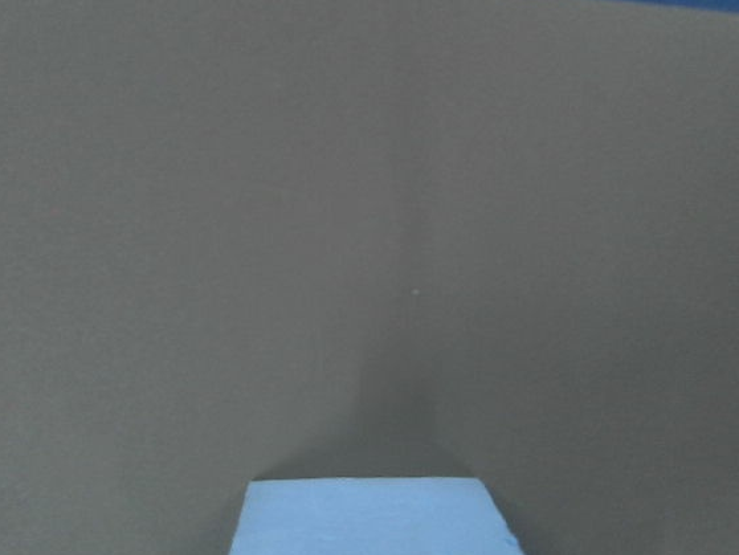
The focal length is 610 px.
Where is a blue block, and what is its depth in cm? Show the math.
Pixel: (321, 541)
Edges: (233, 541), (515, 541)
Apparent span = 515 - 233 = 282 px
Physical span: about 5.9 cm
Distance from the camera = focal length * physical span / apparent span = 610 * 5.9 / 282 = 12.8 cm
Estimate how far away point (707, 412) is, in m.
0.166
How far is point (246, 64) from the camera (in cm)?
16.0
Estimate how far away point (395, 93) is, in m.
0.160
